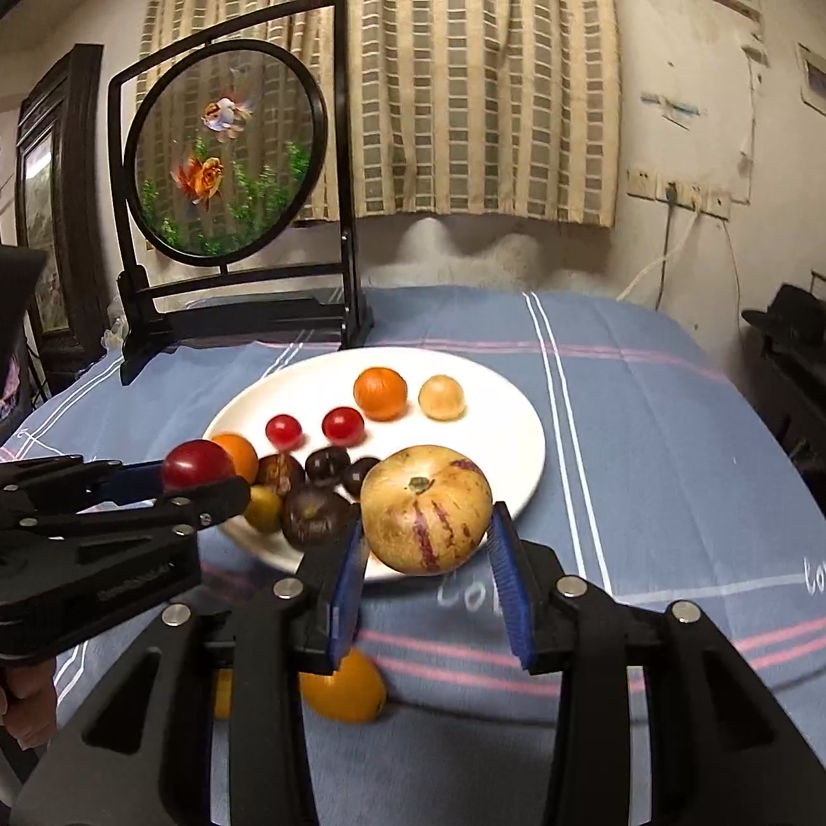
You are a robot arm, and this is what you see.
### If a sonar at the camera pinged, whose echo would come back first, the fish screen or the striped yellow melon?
the striped yellow melon

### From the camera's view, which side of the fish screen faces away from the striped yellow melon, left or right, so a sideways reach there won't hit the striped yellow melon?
left

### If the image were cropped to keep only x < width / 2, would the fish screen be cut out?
no

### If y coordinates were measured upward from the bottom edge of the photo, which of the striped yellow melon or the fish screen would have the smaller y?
the striped yellow melon

